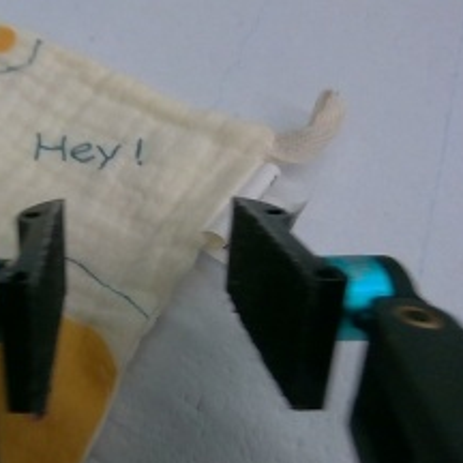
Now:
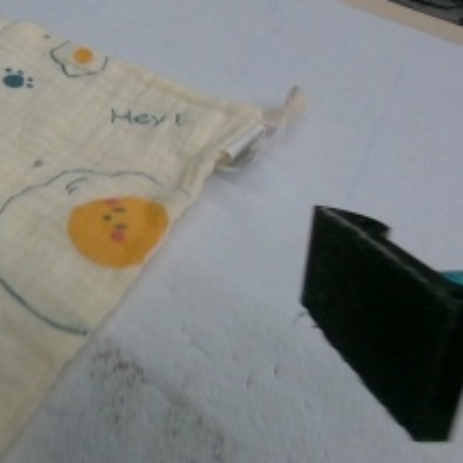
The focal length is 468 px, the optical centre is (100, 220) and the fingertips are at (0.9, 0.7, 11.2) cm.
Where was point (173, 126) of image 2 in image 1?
[130, 165]
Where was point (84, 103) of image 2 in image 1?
out of view
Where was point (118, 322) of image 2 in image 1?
out of view
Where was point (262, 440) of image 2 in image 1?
out of view
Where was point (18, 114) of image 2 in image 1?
out of view
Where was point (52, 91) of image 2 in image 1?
out of view
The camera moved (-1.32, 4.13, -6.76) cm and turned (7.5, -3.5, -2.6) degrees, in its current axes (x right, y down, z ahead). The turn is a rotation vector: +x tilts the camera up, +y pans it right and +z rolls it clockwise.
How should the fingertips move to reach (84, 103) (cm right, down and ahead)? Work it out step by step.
Match in image 1: out of view, so can't triangulate
Depth by eye ≈ 22.1 cm
Right of the camera = (x - centre x) * depth / focal length = (84 - 100) * 22.1 / 468 = -0.8 cm
Down from the camera = (y - centre y) * depth / focal length = (103 - 220) * 22.1 / 468 = -5.5 cm
From the fingertips = (right, down, depth) - fingertips = (-0.8, -5.5, 22.1) - (0.9, 0.7, 11.2) = (-1.7, -6.2, 10.9) cm
Would closing now pinch that exact spot? no
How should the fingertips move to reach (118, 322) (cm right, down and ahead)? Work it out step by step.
Match in image 1: out of view, so can't triangulate
Depth by eye ≈ 15.5 cm
Right of the camera = (x - centre x) * depth / focal length = (118 - 100) * 15.5 / 468 = 0.6 cm
Down from the camera = (y - centre y) * depth / focal length = (322 - 220) * 15.5 / 468 = 3.4 cm
From the fingertips = (right, down, depth) - fingertips = (0.6, 3.4, 15.5) - (0.9, 0.7, 11.2) = (-0.3, 2.7, 4.3) cm
Would closing now pinch that exact spot? no
